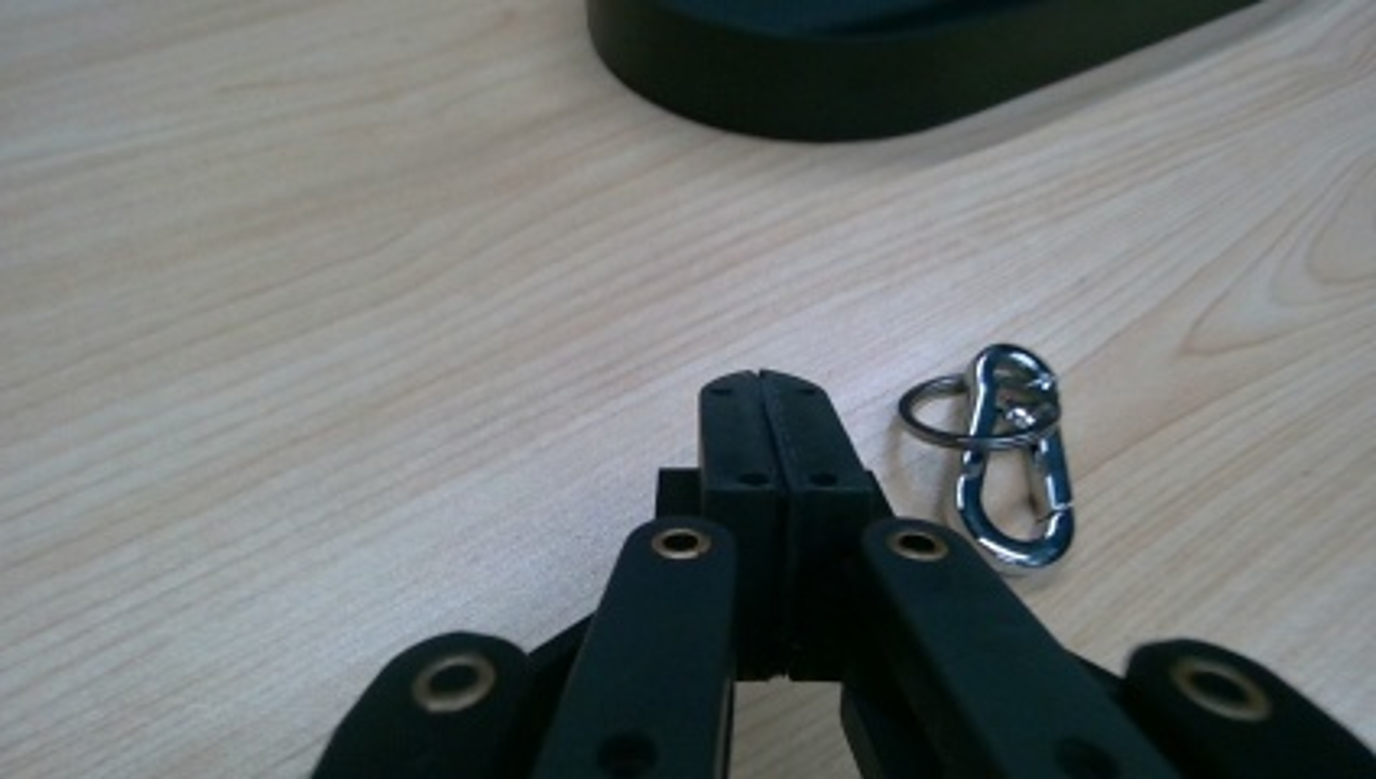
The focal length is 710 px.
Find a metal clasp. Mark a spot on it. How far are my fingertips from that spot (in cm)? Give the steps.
Where the fingertips would meet: pixel (748, 436), depth ≈ 11.4 cm
Metal clasp: pixel (1004, 384), depth ≈ 14.2 cm
Ahead = object depth - fingertip depth = 14.2 - 11.4 = 2.8 cm
Right of the fingertips ≈ 5.4 cm
Down from the fingertips ≈ -0.9 cm
Total distance = sqrt(ahead^2 + right^2 + down^2) = sqrt(2.8^2 + 5.4^2 + (-0.9)^2) = 6.1 cm
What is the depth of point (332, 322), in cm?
16.6
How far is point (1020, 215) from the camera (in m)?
0.184
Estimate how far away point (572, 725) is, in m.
0.050
